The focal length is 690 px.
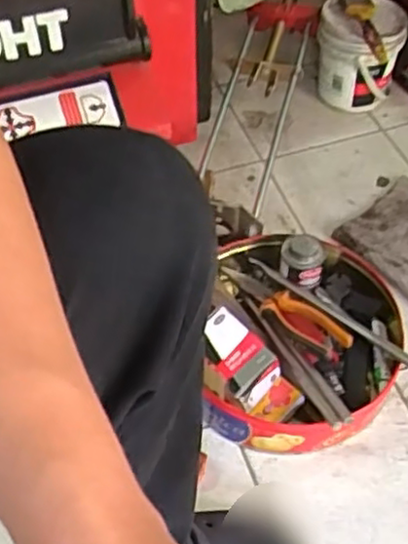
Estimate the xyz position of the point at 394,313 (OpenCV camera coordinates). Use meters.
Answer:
(0.228, 0.051, 0.841)

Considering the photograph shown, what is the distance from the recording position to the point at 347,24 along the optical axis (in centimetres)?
108.6

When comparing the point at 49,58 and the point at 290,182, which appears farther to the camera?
the point at 290,182

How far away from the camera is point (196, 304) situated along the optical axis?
0.364 meters

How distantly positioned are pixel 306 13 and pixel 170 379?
85.2 cm

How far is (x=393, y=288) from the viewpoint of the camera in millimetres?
887

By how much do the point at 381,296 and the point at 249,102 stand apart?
454 millimetres

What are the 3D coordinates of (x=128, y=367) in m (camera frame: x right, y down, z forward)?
(-0.036, 0.046, 0.328)

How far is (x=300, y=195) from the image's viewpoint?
1.013 meters

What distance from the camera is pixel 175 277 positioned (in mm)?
324

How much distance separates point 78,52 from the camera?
0.725 meters

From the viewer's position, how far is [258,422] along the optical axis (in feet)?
2.365

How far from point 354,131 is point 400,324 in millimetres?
386

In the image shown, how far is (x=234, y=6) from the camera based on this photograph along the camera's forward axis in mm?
981

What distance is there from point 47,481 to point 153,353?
0.150 metres

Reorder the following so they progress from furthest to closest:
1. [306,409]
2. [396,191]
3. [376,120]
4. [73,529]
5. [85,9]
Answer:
[376,120] > [396,191] > [306,409] > [85,9] > [73,529]

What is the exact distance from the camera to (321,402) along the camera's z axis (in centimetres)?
73.1

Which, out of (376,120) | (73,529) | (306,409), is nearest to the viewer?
(73,529)

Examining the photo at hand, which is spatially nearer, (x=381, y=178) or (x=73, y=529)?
(x=73, y=529)

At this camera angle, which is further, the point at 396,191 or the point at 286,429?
the point at 396,191

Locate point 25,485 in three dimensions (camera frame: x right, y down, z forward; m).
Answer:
(-0.050, 0.059, 0.187)

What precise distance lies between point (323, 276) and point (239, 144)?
12.24 inches

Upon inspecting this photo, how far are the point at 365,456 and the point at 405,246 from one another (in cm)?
31.4
